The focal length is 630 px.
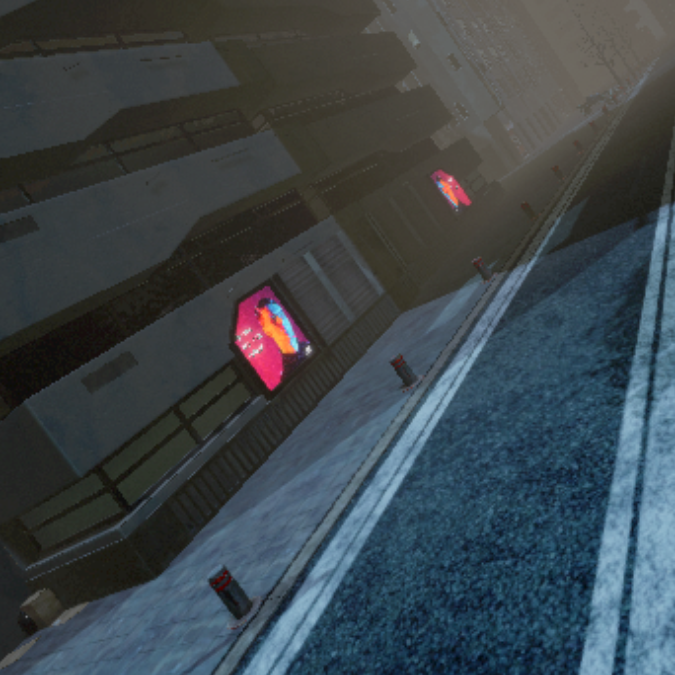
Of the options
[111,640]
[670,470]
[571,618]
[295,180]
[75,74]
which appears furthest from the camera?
[295,180]

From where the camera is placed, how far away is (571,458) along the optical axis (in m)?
5.62

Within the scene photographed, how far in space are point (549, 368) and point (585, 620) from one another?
4198 mm

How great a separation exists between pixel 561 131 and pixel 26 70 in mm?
45515

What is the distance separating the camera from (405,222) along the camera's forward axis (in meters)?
21.9

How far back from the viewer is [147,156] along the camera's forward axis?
15.7 m

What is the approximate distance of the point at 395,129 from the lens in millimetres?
24609

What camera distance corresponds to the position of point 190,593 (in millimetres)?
8650

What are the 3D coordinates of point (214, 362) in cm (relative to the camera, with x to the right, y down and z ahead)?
(-252, 45, 1288)

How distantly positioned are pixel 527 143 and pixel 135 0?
3990cm

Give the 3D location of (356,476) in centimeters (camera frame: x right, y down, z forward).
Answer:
(24, 183, 865)

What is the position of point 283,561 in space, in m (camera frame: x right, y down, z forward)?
(-0.64, 2.58, 7.57)

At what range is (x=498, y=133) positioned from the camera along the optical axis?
4547 cm

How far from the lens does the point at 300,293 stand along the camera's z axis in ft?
51.1

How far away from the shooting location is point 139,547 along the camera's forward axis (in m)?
10.3

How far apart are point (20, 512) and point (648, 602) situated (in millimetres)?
11045

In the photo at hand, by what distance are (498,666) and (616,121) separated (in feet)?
100

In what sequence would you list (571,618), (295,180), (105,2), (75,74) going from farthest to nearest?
1. (295,180)
2. (105,2)
3. (75,74)
4. (571,618)

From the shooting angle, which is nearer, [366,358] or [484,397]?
[484,397]

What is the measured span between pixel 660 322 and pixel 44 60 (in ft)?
41.8

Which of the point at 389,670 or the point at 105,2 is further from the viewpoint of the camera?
the point at 105,2

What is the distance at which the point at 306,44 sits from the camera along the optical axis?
22.4 meters

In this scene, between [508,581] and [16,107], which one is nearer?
[508,581]
